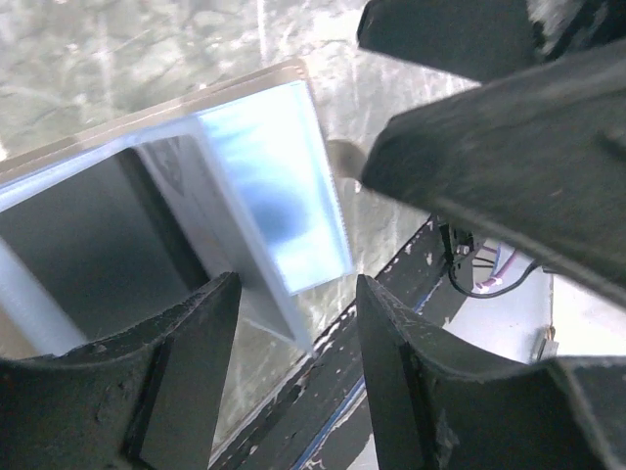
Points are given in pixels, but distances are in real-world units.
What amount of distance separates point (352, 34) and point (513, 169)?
8.49 inches

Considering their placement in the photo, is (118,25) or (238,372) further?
(238,372)

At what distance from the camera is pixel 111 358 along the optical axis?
7.1cm

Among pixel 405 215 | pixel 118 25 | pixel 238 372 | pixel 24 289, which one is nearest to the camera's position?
pixel 24 289

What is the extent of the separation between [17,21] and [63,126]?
0.033 meters

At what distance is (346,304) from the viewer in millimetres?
270

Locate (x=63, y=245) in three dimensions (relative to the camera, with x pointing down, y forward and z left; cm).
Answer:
(0.3, 12.8, 8.4)

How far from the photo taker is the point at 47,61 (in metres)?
0.129

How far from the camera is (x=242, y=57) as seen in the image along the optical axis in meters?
0.185

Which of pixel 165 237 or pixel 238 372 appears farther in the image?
pixel 238 372

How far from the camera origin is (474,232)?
0.071m

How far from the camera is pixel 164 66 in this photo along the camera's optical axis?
0.521 ft

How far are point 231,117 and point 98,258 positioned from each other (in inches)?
2.85

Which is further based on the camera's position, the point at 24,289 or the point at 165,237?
the point at 165,237

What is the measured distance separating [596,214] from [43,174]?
0.511 ft

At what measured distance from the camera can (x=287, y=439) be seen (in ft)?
0.789

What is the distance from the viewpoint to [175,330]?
0.092 meters

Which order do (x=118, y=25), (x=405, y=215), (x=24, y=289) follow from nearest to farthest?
(x=24, y=289) < (x=118, y=25) < (x=405, y=215)

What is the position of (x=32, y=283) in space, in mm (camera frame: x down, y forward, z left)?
(15, 123, 90)

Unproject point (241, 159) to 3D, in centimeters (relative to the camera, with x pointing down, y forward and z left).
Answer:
(-3.2, 15.8, 2.9)

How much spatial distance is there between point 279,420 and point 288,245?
12.1cm

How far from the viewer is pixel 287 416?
0.780ft

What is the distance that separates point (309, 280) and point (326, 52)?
0.447ft
